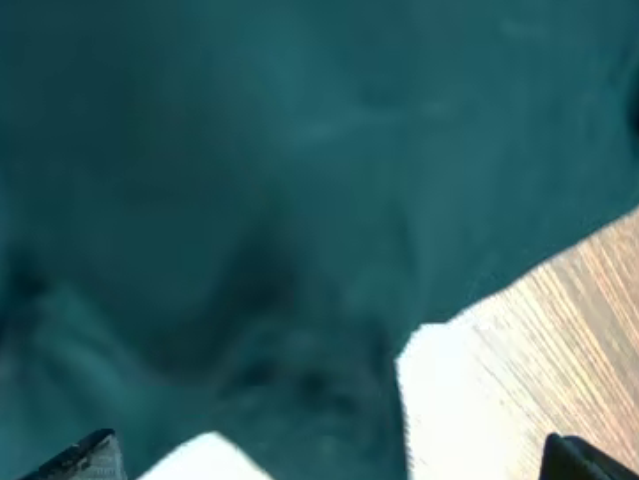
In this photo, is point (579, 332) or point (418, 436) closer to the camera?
point (418, 436)

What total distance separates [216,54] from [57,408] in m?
0.09

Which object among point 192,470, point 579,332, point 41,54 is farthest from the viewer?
point 579,332

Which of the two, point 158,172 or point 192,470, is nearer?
point 158,172

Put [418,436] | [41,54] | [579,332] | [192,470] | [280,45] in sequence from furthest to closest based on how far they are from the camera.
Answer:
1. [579,332]
2. [418,436]
3. [192,470]
4. [280,45]
5. [41,54]

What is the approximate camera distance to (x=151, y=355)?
151 mm

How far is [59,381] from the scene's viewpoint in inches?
5.55

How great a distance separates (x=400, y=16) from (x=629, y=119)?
10.7cm

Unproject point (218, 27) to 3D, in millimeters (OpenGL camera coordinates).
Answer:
(-24, 50, -137)

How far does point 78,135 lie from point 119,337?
5.0cm

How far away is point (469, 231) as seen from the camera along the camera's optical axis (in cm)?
18.7

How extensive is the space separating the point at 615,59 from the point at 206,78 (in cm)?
14.6

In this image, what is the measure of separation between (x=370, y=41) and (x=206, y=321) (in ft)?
0.29

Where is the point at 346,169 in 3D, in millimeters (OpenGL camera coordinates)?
(8, 20, -162)

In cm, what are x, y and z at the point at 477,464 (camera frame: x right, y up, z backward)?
(6.3, -8.9, -22.3)

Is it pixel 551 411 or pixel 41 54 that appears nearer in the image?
pixel 41 54

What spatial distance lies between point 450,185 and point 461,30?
0.05 m

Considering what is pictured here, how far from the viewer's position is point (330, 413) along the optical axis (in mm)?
177

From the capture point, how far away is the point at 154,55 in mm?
133

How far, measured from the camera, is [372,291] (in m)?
0.17

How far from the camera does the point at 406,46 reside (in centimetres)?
16.1

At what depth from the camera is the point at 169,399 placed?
15.5 centimetres

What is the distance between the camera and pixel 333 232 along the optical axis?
0.17 m
